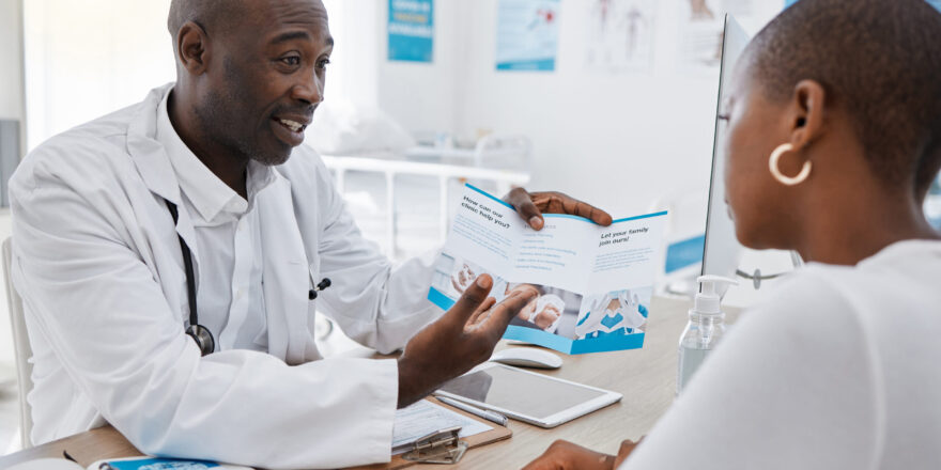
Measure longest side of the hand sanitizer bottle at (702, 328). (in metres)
Best guess, 0.157m.
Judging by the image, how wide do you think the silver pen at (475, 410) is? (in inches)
Close to 0.4in.
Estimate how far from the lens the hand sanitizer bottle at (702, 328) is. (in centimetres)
About 160.8cm.
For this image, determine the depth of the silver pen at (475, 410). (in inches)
About 62.6in from the camera.
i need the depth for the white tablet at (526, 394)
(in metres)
Maybe 1.669m.
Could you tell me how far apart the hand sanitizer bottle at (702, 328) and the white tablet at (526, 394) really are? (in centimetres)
That's roughly 24.2cm.
